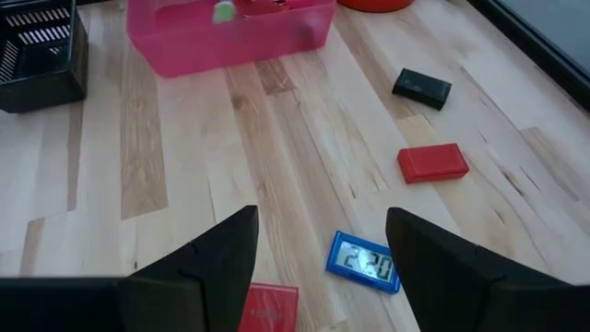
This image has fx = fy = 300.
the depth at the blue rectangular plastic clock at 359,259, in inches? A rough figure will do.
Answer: 10 inches.
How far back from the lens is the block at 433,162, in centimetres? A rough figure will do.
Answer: 30 centimetres.
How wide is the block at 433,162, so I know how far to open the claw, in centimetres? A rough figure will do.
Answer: 4 centimetres.
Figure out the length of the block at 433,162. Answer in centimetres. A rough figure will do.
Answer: 6 centimetres.
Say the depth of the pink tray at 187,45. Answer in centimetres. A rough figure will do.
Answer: 36 centimetres.
